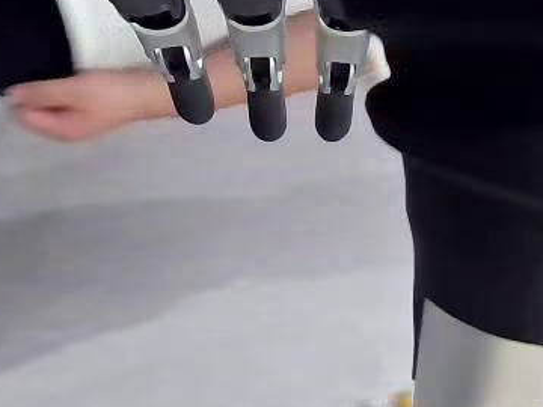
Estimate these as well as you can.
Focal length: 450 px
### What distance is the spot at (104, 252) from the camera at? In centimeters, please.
77.0 cm.

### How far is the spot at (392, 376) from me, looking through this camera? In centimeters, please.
52.6 cm.

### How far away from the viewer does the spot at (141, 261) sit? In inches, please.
29.3 in.

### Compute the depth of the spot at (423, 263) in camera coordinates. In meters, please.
0.169 m.

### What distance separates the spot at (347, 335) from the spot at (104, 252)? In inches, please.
16.2 in.

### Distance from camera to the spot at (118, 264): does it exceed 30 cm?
Yes.

